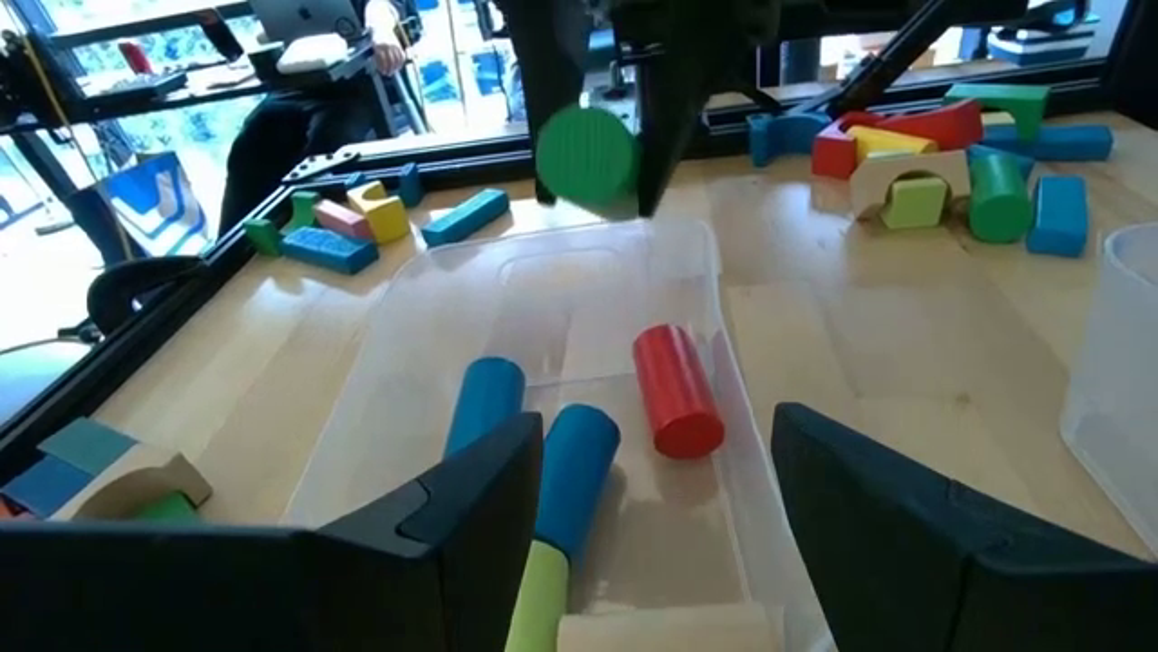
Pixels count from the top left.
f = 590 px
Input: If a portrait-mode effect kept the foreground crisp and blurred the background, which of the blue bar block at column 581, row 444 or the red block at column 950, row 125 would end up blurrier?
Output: the red block
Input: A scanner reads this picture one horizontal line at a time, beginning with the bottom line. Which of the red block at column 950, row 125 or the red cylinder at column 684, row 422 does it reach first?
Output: the red cylinder
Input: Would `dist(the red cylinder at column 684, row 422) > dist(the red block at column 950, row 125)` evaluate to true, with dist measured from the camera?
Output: no
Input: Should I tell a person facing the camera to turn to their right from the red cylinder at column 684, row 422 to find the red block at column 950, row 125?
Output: no
